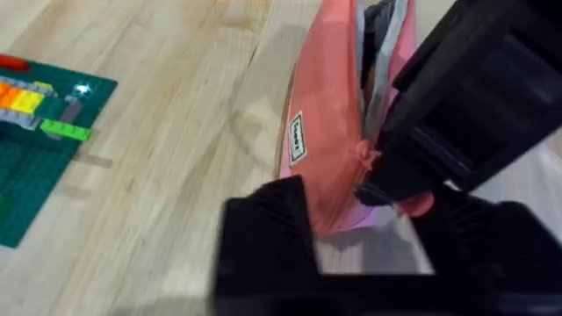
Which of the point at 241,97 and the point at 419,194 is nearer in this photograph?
the point at 419,194

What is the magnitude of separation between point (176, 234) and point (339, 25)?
0.639 ft

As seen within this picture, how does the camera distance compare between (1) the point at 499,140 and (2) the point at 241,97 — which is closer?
(1) the point at 499,140

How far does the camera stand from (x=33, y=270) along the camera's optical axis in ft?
0.736

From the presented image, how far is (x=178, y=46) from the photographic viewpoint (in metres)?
0.332

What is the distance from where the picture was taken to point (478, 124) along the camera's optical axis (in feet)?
0.328

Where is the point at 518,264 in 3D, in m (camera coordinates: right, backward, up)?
(0.080, -0.106, -0.034)

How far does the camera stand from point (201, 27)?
0.348 m

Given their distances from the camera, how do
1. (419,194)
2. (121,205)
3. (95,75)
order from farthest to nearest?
(95,75), (121,205), (419,194)

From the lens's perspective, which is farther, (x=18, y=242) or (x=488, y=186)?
(x=488, y=186)

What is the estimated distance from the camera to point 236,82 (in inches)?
12.46

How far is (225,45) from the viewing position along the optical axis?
1.110ft

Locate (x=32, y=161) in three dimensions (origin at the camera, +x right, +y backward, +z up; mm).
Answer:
(-198, -257, -1)

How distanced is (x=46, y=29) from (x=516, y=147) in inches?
16.06

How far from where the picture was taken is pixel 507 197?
0.284m

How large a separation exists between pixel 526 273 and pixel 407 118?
0.062m

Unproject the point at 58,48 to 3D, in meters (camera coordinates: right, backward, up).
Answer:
(-0.218, -0.317, 0.112)

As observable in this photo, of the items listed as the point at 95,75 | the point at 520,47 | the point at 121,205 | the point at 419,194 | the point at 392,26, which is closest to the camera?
the point at 520,47

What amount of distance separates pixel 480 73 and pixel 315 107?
13.2 cm

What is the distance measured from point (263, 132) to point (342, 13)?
0.119 metres

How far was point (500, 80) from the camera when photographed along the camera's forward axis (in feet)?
0.305

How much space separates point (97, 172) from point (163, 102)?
8.5cm

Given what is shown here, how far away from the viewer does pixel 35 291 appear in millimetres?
218
